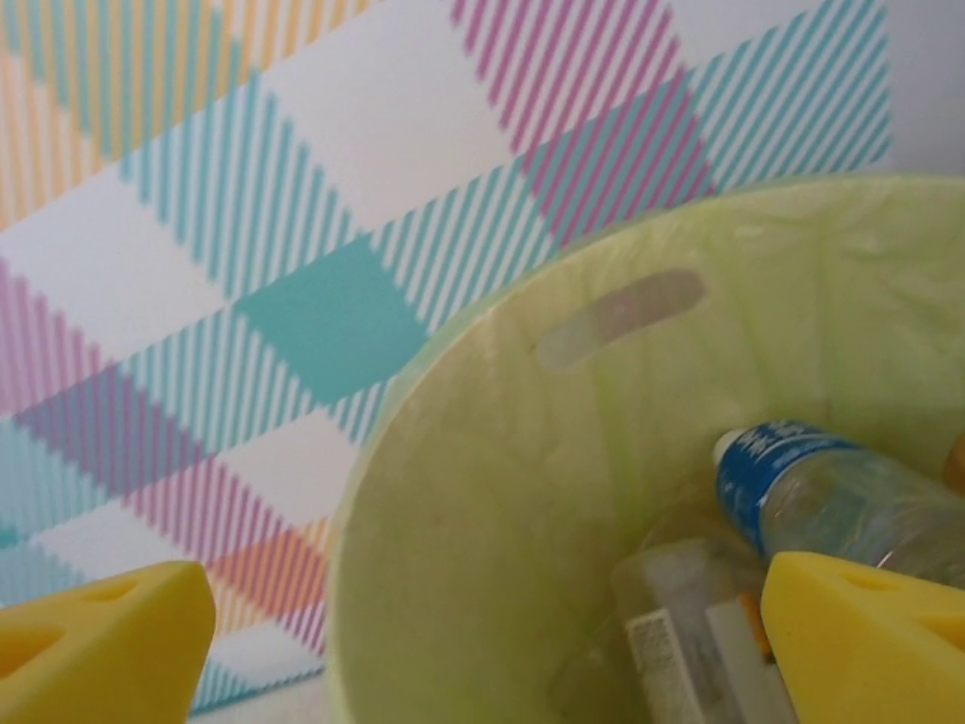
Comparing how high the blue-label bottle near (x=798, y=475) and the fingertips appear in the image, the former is higher.
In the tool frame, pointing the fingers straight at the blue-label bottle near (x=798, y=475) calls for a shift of 0.133 m right and 0.078 m down.
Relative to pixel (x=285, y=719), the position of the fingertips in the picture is higher.
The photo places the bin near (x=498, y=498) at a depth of 0.294 m.
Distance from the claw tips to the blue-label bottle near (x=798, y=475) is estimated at 0.204 m.
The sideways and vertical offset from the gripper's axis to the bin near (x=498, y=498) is 0.009 m right and 0.117 m down.
